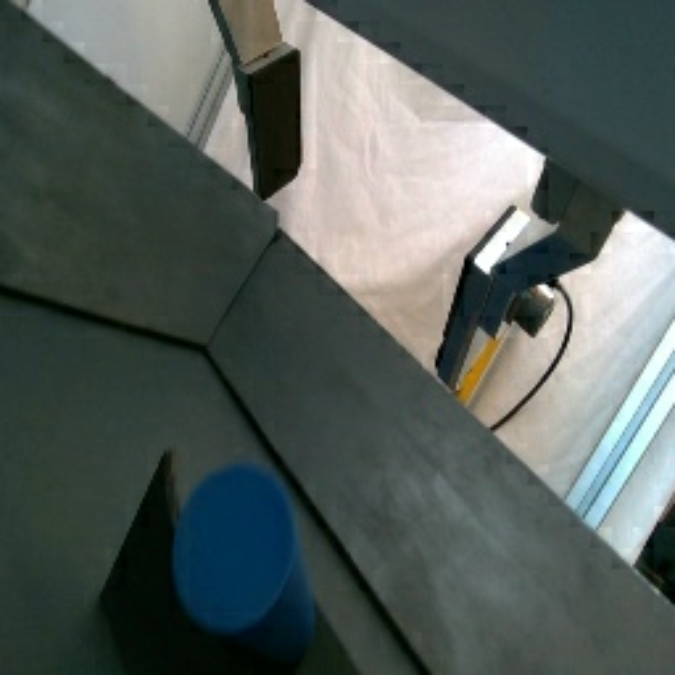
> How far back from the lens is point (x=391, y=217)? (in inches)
27.0
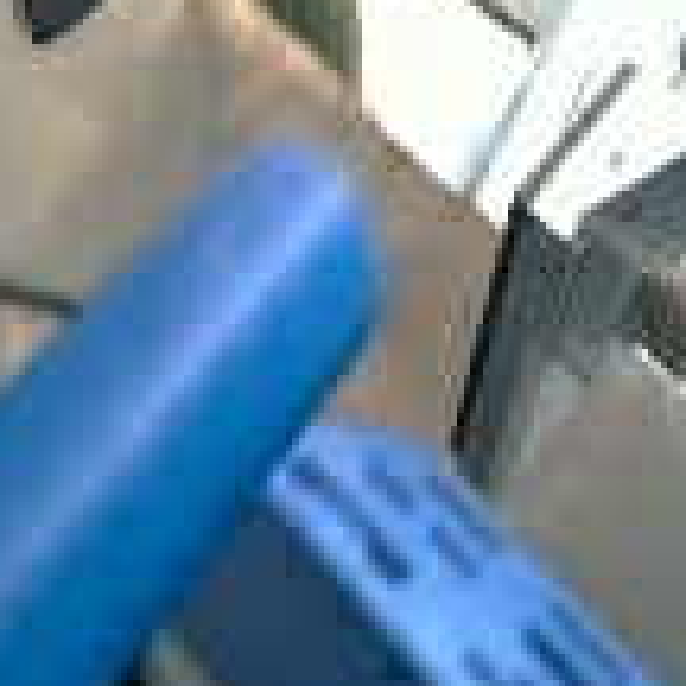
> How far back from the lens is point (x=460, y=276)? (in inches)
24.2
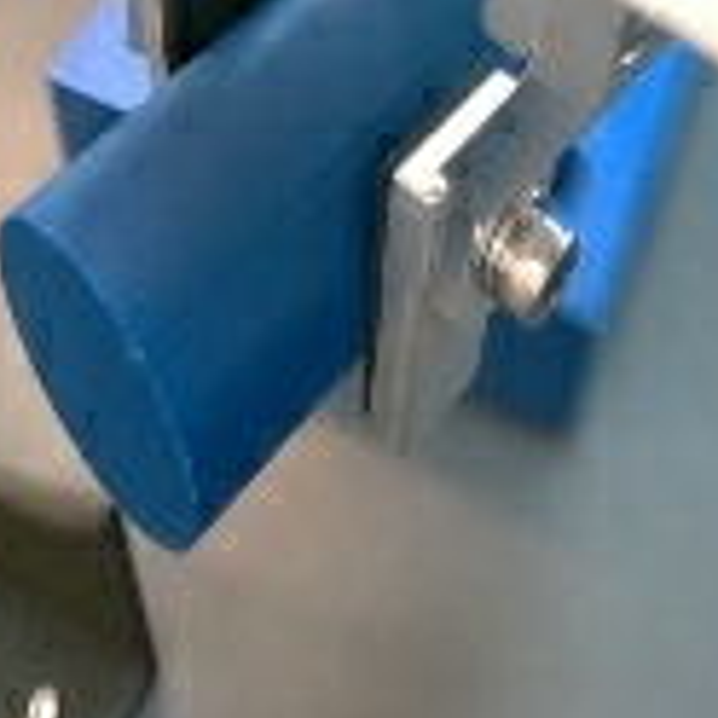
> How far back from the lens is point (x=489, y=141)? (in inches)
4.2
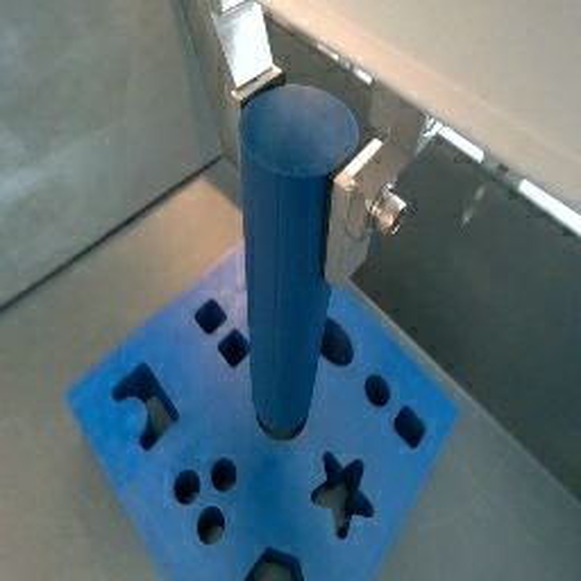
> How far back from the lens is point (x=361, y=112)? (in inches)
13.8
